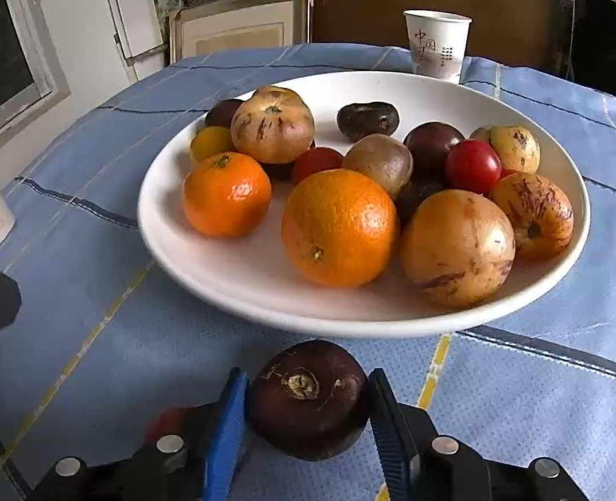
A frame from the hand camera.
(1) the depth at the blue checked cloth at 593,415 in centimetres?
Solution: 9.8 cm
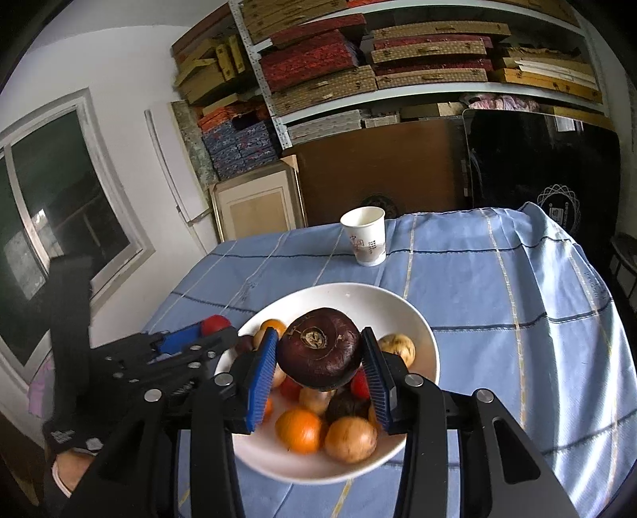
(2) the depth at point 275,456 in centimetres?
Solution: 18.5 cm
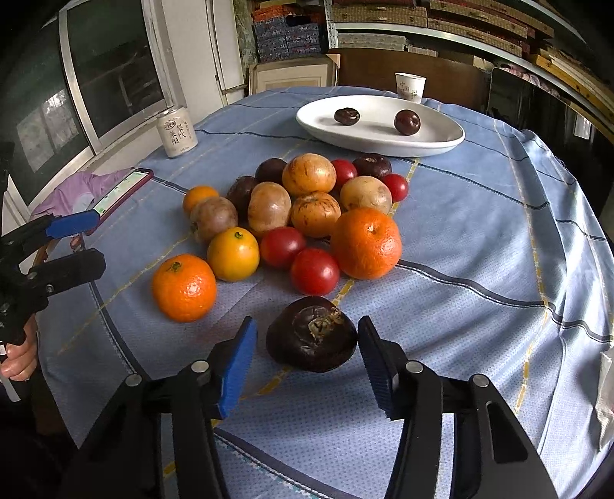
(3) the depth at point 279,75 in centimetres?
Solution: 116.6 cm
